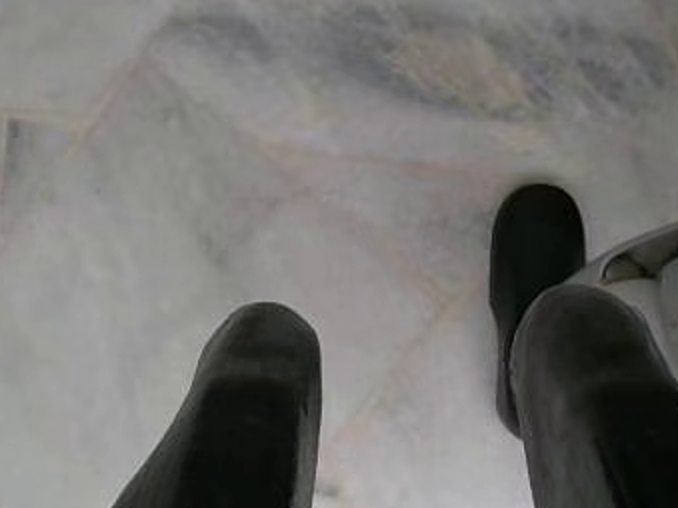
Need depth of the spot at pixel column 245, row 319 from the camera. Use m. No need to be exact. I'd estimate 0.10 metres.
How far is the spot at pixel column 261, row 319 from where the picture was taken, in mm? About 94 millimetres.
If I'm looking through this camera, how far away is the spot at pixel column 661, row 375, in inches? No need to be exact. About 3 inches.
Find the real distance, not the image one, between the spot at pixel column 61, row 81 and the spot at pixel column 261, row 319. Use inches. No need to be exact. approx 24 inches
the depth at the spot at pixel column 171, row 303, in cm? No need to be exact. Roughly 66 centimetres from the viewpoint.
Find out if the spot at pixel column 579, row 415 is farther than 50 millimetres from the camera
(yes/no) Yes
